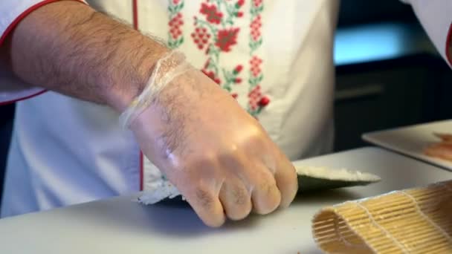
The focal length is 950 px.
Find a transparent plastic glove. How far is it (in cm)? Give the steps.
Location: (209, 145)
Endpoints: (148, 85), (273, 209)
Size in pixels = sqrt((273 - 148)^2 + (209 - 85)^2) = 176 px
Actual size ≈ 13.5 cm
Depth = focal length * actual size / size in pixels = 950 * 13.5 / 176 = 72.9 cm
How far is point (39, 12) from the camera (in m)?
0.778
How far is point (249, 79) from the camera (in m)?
0.963
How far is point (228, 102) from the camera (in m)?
0.733
